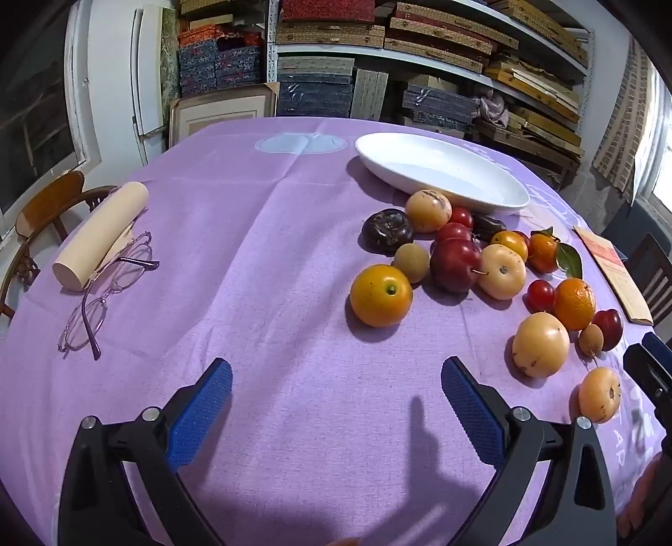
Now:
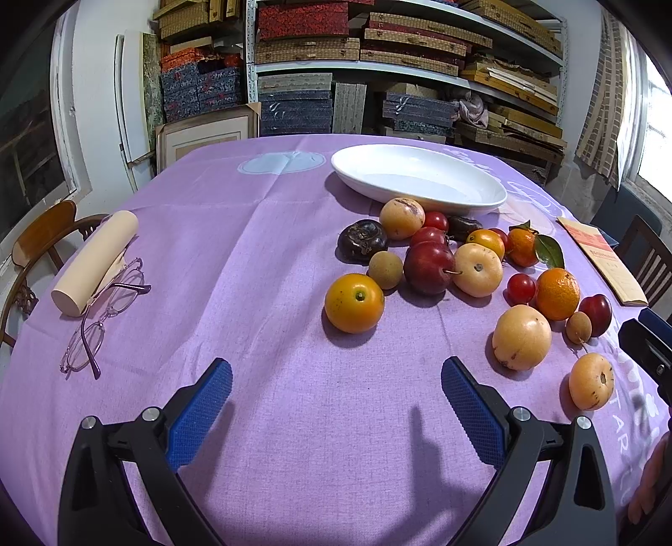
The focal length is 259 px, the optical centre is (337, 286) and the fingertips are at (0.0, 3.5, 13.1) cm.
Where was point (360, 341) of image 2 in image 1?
[383, 335]
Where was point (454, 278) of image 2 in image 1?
[479, 278]
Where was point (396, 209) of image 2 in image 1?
[424, 201]
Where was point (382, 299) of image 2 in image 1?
[410, 294]
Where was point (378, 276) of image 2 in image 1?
[405, 269]
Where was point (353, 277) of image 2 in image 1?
[382, 268]
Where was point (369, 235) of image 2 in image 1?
[395, 225]
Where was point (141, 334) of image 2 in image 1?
[146, 313]
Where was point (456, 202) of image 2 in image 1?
[482, 200]
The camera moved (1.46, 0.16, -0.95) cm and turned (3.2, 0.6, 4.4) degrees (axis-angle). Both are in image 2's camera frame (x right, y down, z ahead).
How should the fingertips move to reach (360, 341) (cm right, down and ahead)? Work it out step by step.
Match in image 1: (383, 335)
Lens distortion: small
Corrected for the turn = (383, 335) rotated by (-3.2, -0.6, -4.4) degrees = (385, 346)
Parallax in x = 385 - 360 = 25 px
Pixels from centre = 385 - 337 = 48 px
Depth = (focal length * move right - pixels from centre * move ahead) / parallax = (259 * 1.46 - 48 * (-0.95)) / 25 = (378.14 - (-45.6)) / 25 = 423.74 / 25 = 16.9 cm
Right of the camera = (x - centre x) * depth / focal length = (360 - 337) * 16.9 / 259 = 1.5 cm
Down from the camera = (y - centre y) * depth / focal length = (341 - 286) * 16.9 / 259 = 3.6 cm
From the fingertips = (right, down, depth) - fingertips = (1.5, 3.6, 16.9) - (0.0, 3.5, 13.1) = (1.5, 0.1, 3.8) cm
Would the fingertips close on that exact spot? no
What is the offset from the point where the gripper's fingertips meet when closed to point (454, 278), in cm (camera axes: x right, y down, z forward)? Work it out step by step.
Match in image 1: (479, 278)
Lens distortion: too large to triangulate
Depth by eye ≈ 19.4 cm
Right of the camera ≈ 9.4 cm
Down from the camera ≈ -0.7 cm
From the fingertips = (right, down, depth) - fingertips = (9.4, -0.7, 19.4) - (0.0, 3.5, 13.1) = (9.4, -4.2, 6.3) cm
Would the fingertips close on that exact spot? no
